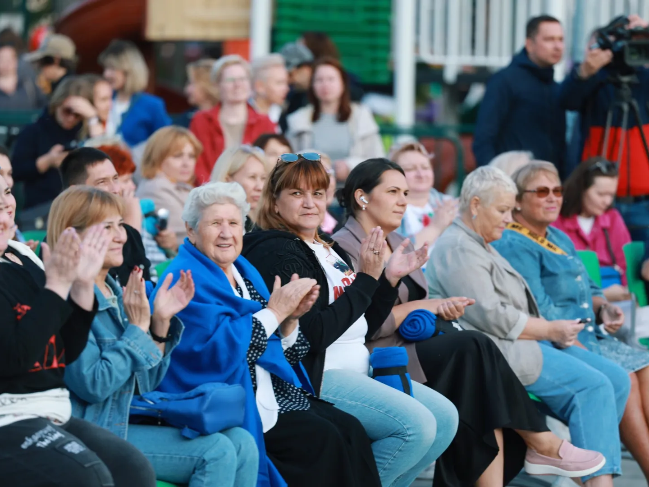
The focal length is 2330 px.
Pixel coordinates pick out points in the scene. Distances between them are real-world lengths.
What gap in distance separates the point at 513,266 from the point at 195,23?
33.0ft

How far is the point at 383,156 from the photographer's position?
16.0m

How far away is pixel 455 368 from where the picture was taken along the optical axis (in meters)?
10.2

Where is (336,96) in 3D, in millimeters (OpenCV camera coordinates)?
(85, -1009, 16002)

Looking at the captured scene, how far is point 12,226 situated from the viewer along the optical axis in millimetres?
7643

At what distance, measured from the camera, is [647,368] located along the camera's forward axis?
1187 cm

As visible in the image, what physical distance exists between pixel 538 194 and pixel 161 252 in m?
2.14

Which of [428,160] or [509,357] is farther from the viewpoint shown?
[428,160]

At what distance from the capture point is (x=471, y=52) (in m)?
21.9

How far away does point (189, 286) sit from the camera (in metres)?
8.14

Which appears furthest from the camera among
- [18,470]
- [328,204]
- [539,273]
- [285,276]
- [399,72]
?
[399,72]

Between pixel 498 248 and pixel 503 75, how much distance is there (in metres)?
3.90

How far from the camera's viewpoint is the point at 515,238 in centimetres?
1201

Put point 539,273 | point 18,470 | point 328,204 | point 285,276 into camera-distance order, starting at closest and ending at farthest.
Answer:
point 18,470 → point 285,276 → point 539,273 → point 328,204

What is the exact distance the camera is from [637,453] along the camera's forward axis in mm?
11547

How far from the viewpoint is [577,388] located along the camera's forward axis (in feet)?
35.3

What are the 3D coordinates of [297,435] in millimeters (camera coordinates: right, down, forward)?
(-99, 708, 8617)

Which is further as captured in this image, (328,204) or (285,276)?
(328,204)

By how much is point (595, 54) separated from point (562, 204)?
1607mm

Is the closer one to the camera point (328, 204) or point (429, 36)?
point (328, 204)

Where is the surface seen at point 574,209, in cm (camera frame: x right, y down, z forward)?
(149, -20, 1388)

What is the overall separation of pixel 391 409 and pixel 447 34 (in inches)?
505

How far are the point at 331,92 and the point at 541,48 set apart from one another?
147cm
